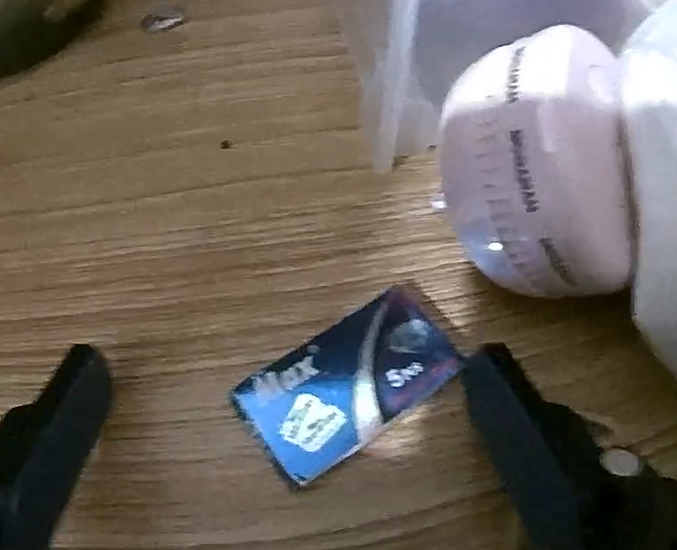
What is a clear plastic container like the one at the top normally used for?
It is normally used for holding or storing things.
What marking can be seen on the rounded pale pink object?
It has dark lettering printed in a band across its surface.
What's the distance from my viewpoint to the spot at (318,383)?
Roughly 11.8 cm from the viewpoint.
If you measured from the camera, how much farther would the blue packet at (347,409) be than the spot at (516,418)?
It's 2.5 cm farther away.
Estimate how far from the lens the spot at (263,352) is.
The camera is 13.0 cm from the spot at (263,352).
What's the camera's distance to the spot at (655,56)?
Roughly 9.5 cm from the viewpoint.
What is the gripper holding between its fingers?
Nothing, its fingers are open
